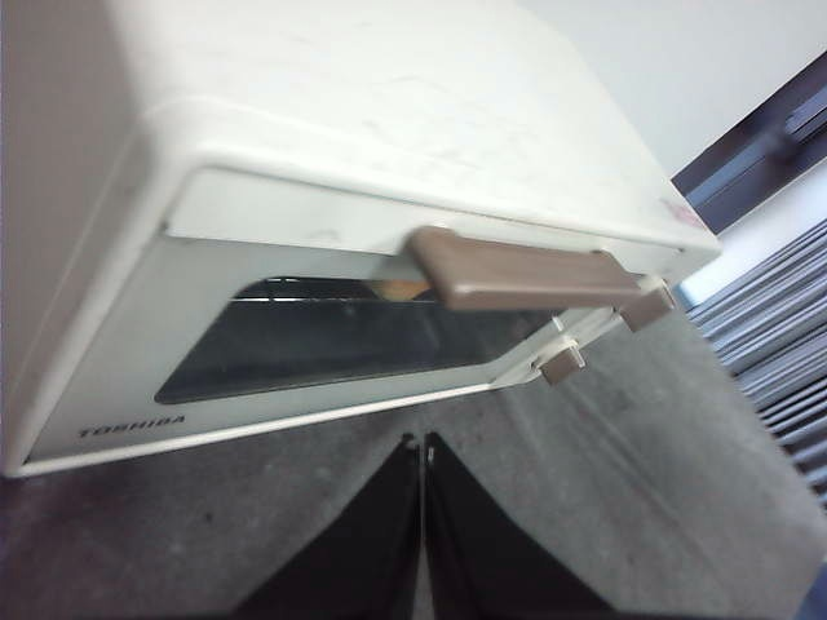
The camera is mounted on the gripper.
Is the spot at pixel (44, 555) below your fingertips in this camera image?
Yes.

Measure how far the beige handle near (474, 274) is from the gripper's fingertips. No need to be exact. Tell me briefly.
It measures 3 in.

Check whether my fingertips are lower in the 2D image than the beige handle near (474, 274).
Yes.

